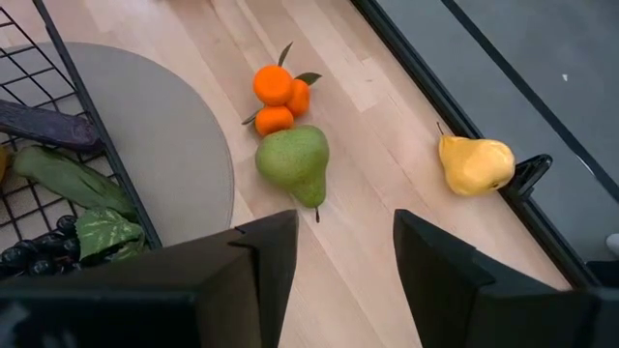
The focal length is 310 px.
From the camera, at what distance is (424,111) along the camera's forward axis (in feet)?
1.448

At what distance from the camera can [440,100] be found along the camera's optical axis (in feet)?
1.431

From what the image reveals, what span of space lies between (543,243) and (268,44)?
450 mm

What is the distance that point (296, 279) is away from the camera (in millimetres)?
341

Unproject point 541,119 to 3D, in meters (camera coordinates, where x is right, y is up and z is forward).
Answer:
(1.095, 0.261, 1.477)

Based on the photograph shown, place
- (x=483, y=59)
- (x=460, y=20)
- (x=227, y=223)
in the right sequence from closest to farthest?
(x=227, y=223), (x=483, y=59), (x=460, y=20)

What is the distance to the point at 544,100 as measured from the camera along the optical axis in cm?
156.2

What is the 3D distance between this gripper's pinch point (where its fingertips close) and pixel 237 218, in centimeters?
26.2

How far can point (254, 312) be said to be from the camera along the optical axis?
0.202ft

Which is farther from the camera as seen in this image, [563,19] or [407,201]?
[563,19]

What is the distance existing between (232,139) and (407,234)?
0.321 meters

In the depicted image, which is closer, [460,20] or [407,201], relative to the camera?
[407,201]

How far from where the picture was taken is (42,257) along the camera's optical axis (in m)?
0.266

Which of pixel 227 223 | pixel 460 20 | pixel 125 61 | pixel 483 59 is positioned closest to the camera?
pixel 227 223

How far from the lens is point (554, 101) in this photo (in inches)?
61.72

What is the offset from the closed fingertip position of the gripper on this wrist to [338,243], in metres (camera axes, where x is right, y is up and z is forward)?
(0.021, -0.061, 0.253)

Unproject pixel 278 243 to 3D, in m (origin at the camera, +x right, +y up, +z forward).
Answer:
(-0.009, -0.018, 0.081)

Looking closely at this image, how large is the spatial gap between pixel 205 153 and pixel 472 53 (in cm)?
156.5

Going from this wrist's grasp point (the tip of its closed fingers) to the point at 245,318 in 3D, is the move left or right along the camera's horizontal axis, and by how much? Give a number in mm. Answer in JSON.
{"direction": "left", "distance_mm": 23}

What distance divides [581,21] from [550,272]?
2107mm

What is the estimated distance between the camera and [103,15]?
40.2cm

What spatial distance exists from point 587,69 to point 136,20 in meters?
2.173

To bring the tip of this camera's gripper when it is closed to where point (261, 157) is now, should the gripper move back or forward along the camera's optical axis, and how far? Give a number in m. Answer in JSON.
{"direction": "forward", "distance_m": 0.211}

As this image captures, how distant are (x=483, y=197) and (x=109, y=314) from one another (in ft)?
1.495

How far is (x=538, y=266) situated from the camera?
1.306 feet

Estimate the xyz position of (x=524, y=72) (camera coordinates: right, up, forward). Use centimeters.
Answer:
(110.0, 52.2, 159.8)

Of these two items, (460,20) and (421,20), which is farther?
(460,20)
